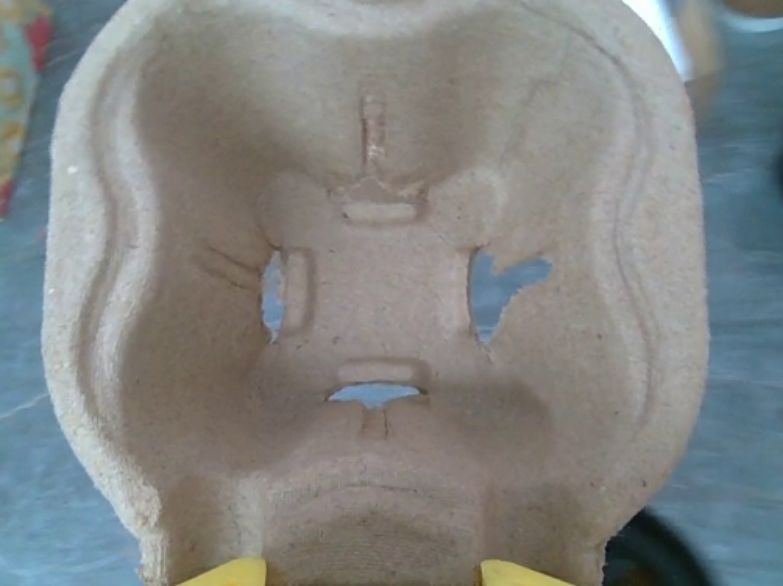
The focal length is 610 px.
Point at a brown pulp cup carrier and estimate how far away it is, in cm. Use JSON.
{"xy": [373, 257], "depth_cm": 14.1}
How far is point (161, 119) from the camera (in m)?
0.106
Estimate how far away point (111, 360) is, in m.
0.094
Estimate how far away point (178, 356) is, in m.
0.106
